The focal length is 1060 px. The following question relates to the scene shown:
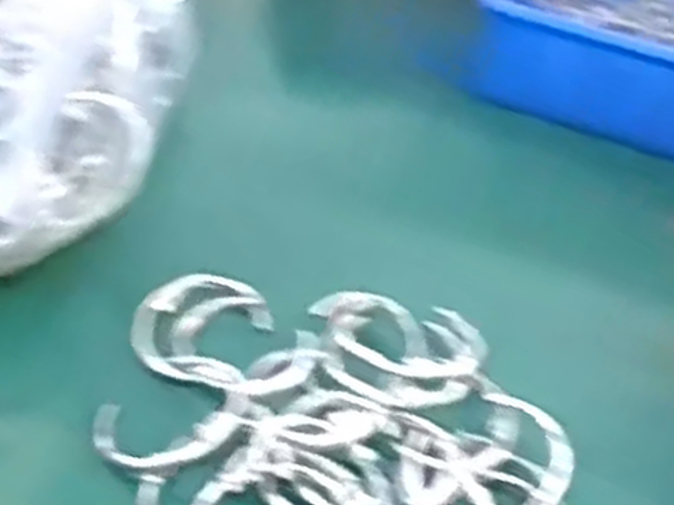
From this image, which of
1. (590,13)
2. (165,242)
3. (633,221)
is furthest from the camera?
(590,13)

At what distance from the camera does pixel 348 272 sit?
0.572 meters

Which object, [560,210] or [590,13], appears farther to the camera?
[590,13]

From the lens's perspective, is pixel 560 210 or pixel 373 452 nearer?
pixel 373 452

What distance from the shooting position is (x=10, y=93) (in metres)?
0.498

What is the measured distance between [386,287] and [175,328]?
12.2 centimetres

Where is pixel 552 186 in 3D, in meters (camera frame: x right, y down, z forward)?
(0.122, -0.038, 0.625)

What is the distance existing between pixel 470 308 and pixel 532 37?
0.611ft

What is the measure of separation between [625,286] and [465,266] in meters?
0.084

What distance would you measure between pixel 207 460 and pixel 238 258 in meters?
0.142

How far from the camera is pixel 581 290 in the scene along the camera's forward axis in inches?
22.87

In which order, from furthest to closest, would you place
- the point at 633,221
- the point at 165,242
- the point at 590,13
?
the point at 590,13 > the point at 633,221 > the point at 165,242

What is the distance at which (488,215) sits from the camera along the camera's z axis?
1.998 feet

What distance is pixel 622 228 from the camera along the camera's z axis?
606mm

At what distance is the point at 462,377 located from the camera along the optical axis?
1.622 ft

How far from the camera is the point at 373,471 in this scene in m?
0.459

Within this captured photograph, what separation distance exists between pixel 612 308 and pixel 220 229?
21.0 cm

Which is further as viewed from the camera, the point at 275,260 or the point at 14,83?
the point at 275,260

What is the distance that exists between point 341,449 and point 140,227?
0.562ft

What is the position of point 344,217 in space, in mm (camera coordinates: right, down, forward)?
(3, -19, 594)

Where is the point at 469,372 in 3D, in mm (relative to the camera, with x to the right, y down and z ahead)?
(60, 55, 496)

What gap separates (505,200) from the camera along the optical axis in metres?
0.616

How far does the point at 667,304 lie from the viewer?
57.2 centimetres
